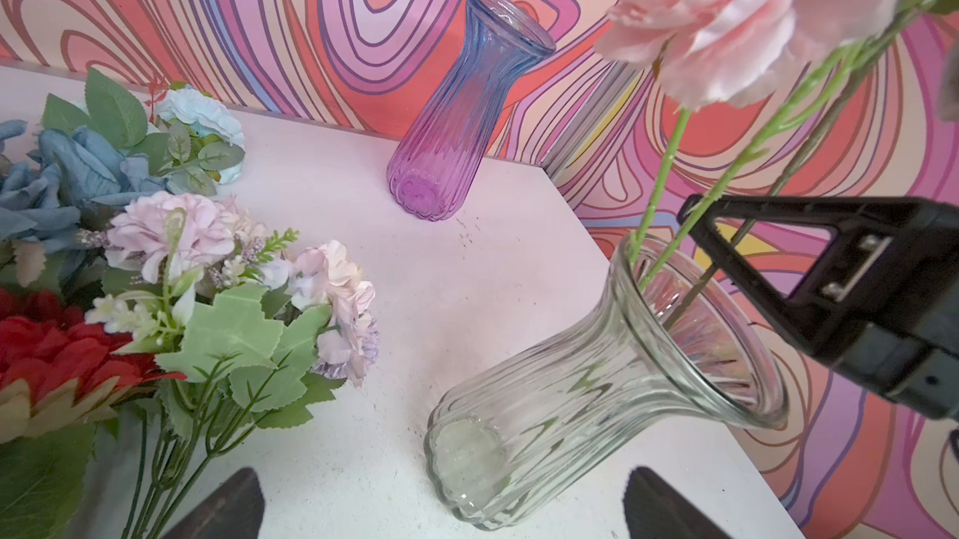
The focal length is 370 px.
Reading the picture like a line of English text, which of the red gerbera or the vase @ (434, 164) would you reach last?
the vase

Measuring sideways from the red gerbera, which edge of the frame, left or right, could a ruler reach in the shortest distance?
left

